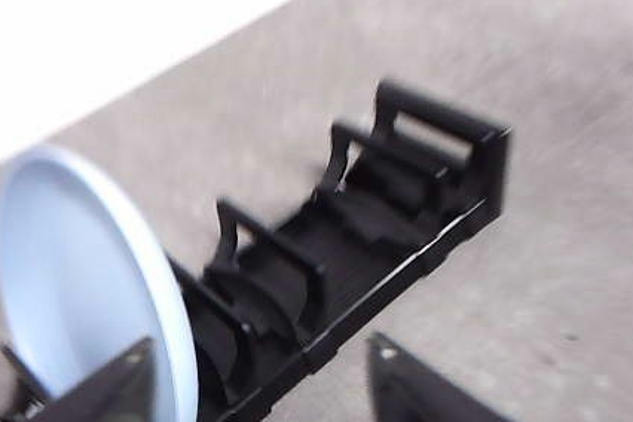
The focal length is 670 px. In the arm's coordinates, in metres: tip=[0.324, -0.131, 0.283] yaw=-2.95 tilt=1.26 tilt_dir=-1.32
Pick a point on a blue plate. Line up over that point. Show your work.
Blue plate: pixel (80, 293)
Where the gripper would land: below the image
Error right in the image ~ -0.139 m
Error up in the image ~ 0.201 m
Image right, in the arm's axes = (cos(yaw), sin(yaw)) = (cos(-2.95), sin(-2.95)) = (-0.982, -0.190)
Image up, in the arm's axes = (-sin(yaw), cos(yaw)) = (0.190, -0.982)
Move = error right * image right + error up * image up = -0.139 * (-0.982, -0.190) + 0.201 * (0.190, -0.982) = (0.175, -0.171) m
New position = tip + move = (0.324, -0.131) + (0.175, -0.171) = (0.499, -0.302) m
Length of the move = sqrt(0.175**2 + (-0.171)**2) = 0.245 m
Lined up before the move (within 0.02 m)? 0.245 >= 0.02, so no
